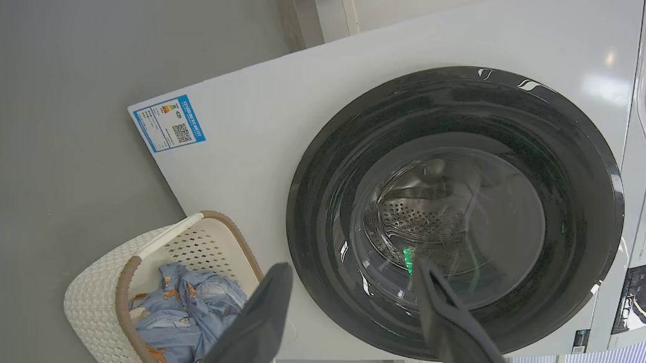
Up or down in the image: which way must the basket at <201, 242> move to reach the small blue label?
up
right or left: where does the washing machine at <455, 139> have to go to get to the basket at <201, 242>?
left
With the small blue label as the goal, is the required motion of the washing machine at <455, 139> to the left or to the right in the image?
left
